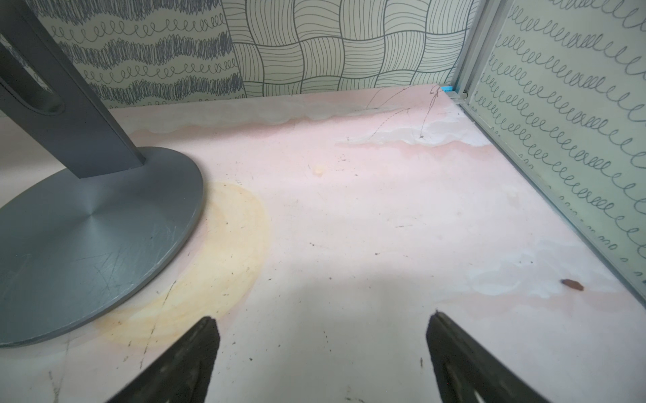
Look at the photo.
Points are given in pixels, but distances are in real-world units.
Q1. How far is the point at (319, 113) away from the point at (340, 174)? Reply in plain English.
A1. ~0.128m

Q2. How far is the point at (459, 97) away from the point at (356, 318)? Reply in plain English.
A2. ~0.400m

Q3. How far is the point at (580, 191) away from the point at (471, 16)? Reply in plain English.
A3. ~0.284m

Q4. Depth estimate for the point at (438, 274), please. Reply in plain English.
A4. That's 0.180m.

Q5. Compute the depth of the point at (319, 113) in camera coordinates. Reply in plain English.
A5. 0.340m or so.

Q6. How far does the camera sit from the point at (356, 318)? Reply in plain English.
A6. Close to 0.161m.

